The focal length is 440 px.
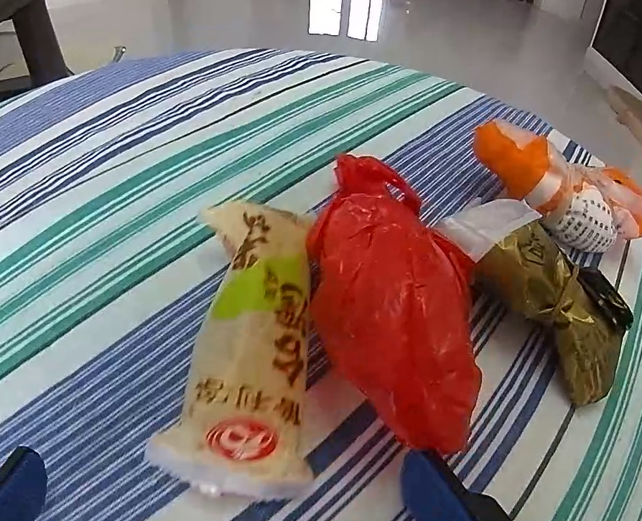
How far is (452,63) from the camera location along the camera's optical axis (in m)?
1.635

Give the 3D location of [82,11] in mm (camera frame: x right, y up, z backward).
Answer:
(-1096, 1333, -1743)

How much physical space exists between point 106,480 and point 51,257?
91 millimetres

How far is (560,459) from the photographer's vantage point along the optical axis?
0.398 ft

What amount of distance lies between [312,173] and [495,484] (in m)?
0.142

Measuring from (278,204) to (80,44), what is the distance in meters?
1.775

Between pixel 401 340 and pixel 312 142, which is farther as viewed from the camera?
pixel 312 142

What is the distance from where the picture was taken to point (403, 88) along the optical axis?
0.880ft

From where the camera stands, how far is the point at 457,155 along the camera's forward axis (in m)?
0.222

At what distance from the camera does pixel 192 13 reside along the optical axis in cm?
170.8

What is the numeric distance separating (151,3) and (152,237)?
2241 millimetres

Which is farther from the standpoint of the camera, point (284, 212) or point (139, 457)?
point (284, 212)

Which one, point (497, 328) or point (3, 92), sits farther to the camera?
point (3, 92)

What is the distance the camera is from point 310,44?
5.017ft

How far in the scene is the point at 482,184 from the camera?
0.687 feet

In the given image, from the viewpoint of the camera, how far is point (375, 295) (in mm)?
105

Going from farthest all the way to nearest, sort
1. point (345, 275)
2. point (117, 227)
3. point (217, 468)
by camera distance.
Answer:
point (117, 227) > point (345, 275) > point (217, 468)

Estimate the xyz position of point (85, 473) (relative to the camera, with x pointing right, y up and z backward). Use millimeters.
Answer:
(-63, -58, -97)

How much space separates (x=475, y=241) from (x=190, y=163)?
125 millimetres

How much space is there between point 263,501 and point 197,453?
28 millimetres

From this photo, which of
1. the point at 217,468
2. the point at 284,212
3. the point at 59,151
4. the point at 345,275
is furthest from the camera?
the point at 59,151

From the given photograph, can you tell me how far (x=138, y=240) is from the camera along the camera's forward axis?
6.11 inches

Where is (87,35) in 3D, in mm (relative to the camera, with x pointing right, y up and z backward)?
(-905, 1004, -1501)
